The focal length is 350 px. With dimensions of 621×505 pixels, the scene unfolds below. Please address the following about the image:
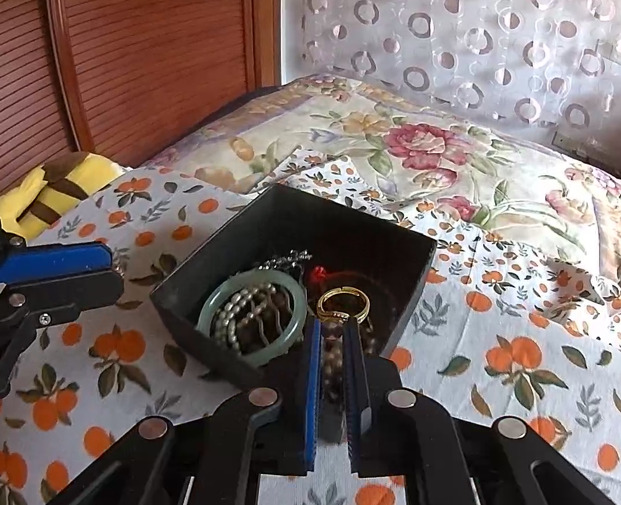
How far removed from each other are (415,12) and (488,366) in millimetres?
1942

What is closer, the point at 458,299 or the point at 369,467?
the point at 369,467

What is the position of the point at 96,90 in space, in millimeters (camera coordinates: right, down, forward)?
(-549, -400, 705)

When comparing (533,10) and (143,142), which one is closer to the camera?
(143,142)

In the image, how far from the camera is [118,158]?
0.86 meters

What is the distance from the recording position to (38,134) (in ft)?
2.09

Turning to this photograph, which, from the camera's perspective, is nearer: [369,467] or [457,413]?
[369,467]

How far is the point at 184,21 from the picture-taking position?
0.84 m

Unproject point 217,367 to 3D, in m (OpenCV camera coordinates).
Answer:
(-0.055, 0.068, 0.197)

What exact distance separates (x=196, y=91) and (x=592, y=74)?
6.035 feet

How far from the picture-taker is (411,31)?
1.60m

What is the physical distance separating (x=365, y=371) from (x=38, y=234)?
0.58 meters

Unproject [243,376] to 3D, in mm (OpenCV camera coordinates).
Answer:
(-35, 63, 172)

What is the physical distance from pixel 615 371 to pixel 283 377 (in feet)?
0.86

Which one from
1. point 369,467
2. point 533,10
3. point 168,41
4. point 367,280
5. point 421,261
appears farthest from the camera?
point 533,10

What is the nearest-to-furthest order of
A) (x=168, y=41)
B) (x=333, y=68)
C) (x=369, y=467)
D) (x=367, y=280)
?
1. (x=369, y=467)
2. (x=367, y=280)
3. (x=168, y=41)
4. (x=333, y=68)

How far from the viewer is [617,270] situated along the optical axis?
23.78 inches

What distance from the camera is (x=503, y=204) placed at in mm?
779

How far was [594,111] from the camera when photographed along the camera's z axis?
1297 millimetres

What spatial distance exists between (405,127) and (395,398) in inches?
44.24

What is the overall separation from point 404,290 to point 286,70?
2.29m

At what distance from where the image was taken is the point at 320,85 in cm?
123.5

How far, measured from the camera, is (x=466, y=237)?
2.270 feet
